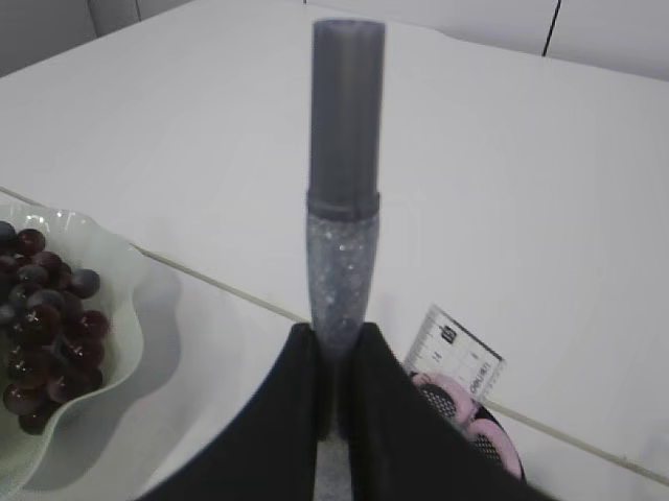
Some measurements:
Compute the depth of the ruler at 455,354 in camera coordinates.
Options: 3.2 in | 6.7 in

6.7 in

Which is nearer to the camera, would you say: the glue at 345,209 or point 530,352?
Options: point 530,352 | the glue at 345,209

the glue at 345,209

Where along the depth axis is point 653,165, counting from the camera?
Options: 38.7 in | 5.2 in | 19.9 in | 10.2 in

19.9 in

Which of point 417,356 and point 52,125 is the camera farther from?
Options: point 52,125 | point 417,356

point 52,125

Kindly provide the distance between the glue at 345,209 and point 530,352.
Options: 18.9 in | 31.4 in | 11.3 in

11.3 in

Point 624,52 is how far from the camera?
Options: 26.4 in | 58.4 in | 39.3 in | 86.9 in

26.4 in

